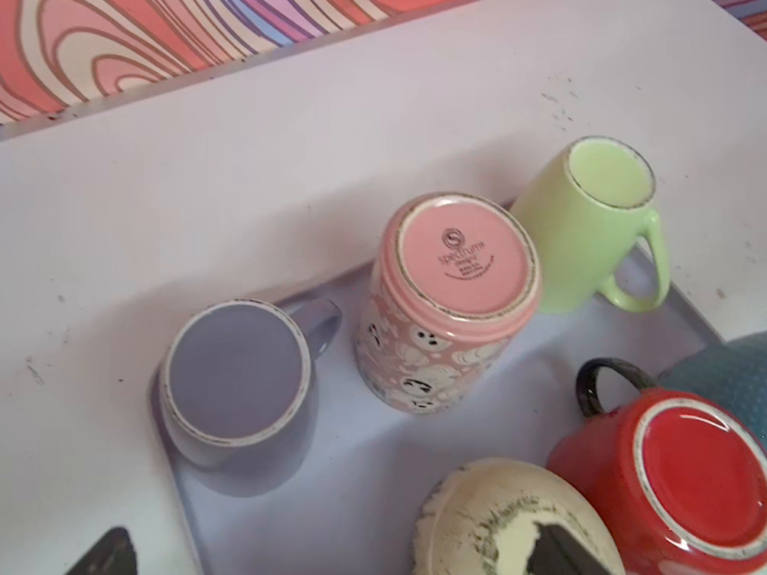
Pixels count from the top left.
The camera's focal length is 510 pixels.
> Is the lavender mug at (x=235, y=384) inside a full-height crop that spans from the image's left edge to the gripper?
Yes
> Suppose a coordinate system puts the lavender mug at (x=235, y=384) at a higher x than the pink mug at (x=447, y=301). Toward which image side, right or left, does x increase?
Left
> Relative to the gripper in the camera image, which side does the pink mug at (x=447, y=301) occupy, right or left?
Right
